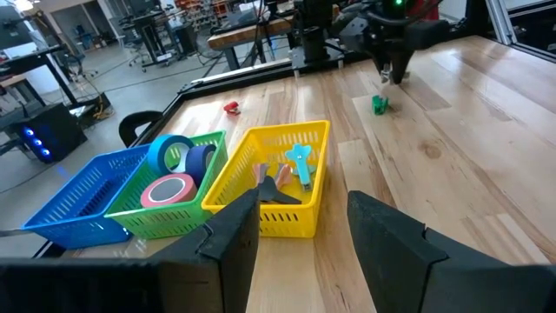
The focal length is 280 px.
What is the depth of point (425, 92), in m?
0.476
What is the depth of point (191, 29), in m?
4.454
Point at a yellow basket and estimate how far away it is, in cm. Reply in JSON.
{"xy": [288, 221], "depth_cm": 26.9}
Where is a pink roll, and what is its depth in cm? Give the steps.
Position in the image: (172, 189)
Opposite edges: (142, 194), (195, 184)
Size in pixels = √((195 - 142)² + (194 - 184)²) = 54 px
Physical size ≈ 6.3 cm
Distance = focal length · physical size / size in pixels = 280 · 6.3 / 54 = 32.7 cm
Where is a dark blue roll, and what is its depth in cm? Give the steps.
Position in the image: (200, 155)
Opposite edges: (186, 158), (207, 167)
Size in pixels = √((207 - 186)² + (167 - 158)²) = 23 px
Physical size ≈ 3.0 cm
Distance = focal length · physical size / size in pixels = 280 · 3.0 / 23 = 36.5 cm
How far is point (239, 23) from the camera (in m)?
1.728
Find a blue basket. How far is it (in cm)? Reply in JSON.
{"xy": [70, 222], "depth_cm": 31.0}
